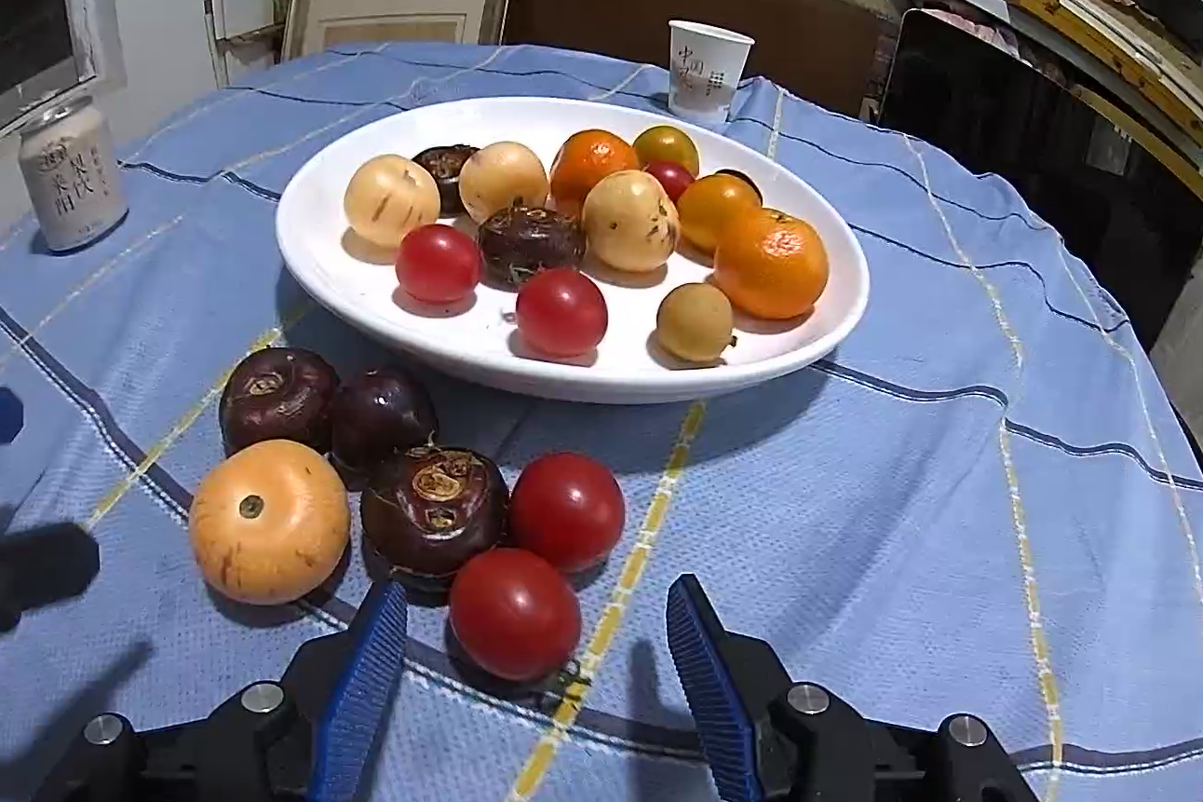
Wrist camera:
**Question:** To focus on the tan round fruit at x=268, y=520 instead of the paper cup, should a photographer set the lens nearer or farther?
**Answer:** nearer

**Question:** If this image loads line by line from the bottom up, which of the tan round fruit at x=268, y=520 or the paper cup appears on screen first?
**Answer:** the tan round fruit

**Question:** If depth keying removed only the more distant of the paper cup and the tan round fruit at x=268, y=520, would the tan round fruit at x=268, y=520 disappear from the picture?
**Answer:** no

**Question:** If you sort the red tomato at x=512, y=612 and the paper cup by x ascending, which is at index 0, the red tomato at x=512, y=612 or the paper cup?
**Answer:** the red tomato

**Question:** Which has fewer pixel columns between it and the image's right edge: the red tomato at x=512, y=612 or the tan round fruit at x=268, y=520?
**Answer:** the red tomato

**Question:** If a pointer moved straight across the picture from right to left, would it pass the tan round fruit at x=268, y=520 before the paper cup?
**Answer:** no

